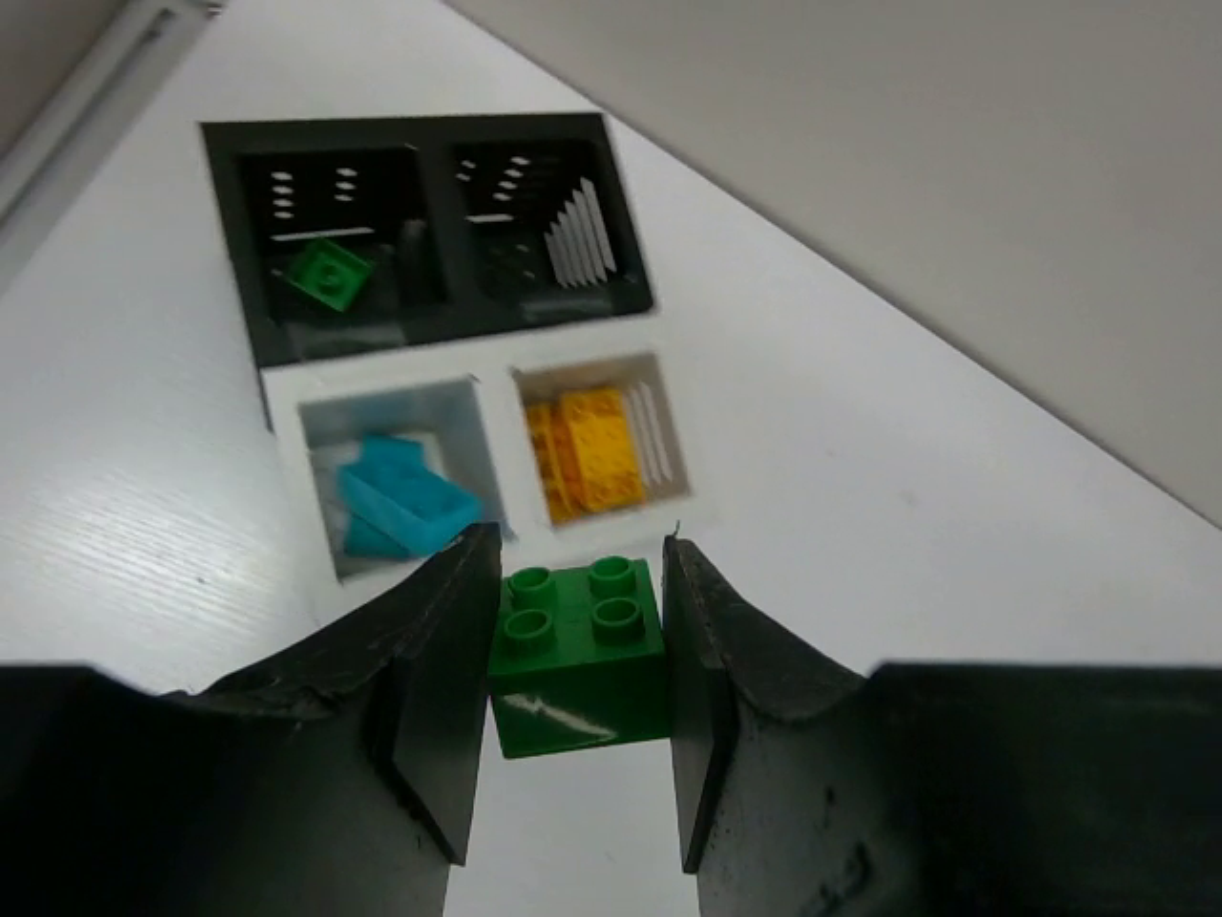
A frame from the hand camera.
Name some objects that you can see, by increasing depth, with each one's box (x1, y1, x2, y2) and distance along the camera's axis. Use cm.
- blue toy block: [338, 462, 481, 556]; 32.6 cm
- blue toy block: [344, 514, 411, 560]; 32.8 cm
- black plastic bin: [202, 115, 653, 367]; 34.3 cm
- blue toy block: [359, 436, 426, 466]; 35.1 cm
- orange toy block: [554, 388, 645, 512]; 40.2 cm

